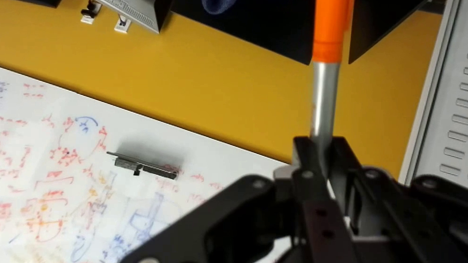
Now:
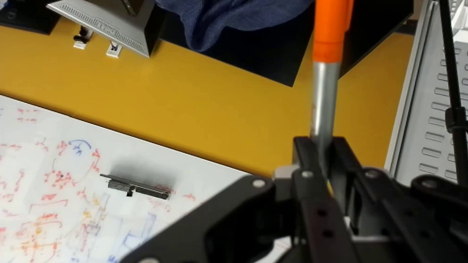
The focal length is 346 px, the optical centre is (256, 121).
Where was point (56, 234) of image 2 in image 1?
[61, 211]
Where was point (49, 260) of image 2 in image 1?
[54, 238]
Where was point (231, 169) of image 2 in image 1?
[243, 151]
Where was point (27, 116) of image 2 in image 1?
[33, 92]
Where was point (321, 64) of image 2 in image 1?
moved
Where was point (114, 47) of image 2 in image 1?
[122, 22]
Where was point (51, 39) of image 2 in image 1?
[57, 13]
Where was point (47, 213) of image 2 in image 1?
[53, 190]
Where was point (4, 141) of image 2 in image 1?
[10, 116]
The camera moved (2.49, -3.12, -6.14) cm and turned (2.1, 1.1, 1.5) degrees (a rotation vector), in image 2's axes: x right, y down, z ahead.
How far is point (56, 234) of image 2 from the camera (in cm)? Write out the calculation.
Match in image 1: (61, 211)
Lens distortion: small
Corrected for the turn = (61, 211) rotated by (-2.1, -1.1, -1.5) degrees = (53, 231)
Disparity in x = 53 − 56 = -3 px, too small to triangulate
Depth by eye ≈ 157.0 cm
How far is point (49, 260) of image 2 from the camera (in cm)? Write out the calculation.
Match in image 1: (54, 238)
Lens distortion: small
Corrected for the turn = (54, 238) rotated by (-2.1, -1.1, -1.5) degrees = (46, 259)
Disparity in x = 46 − 49 = -3 px, too small to triangulate
Depth by eye ≈ 153.3 cm
